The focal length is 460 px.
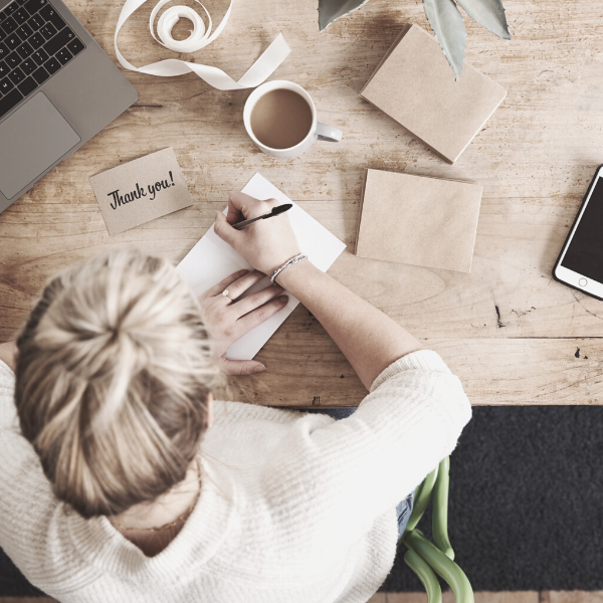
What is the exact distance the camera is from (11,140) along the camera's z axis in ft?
2.62

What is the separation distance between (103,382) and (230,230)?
410 mm

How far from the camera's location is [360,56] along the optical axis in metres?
0.80

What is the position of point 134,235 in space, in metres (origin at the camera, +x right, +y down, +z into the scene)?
(-0.29, -0.11, 0.81)

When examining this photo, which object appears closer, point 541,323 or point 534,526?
point 541,323

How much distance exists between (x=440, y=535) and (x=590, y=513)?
865mm

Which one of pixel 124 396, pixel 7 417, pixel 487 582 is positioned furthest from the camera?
pixel 487 582

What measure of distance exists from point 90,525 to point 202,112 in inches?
25.9

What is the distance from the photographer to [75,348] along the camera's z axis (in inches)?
16.1

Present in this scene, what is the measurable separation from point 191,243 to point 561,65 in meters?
0.70

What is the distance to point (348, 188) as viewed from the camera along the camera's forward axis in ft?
2.61

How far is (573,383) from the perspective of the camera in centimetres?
76

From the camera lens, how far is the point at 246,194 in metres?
0.78

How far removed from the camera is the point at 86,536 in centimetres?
56

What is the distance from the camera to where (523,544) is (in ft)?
4.41

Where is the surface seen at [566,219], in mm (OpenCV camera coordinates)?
(447, -138, 785)

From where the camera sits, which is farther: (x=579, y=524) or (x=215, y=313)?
(x=579, y=524)

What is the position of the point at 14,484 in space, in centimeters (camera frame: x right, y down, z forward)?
(-39, 25, 63)

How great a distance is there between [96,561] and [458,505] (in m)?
1.11

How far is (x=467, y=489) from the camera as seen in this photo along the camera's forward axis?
137 centimetres

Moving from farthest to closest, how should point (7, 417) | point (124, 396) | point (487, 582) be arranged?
point (487, 582), point (7, 417), point (124, 396)

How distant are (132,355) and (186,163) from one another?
50cm

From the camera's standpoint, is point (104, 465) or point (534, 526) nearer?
point (104, 465)
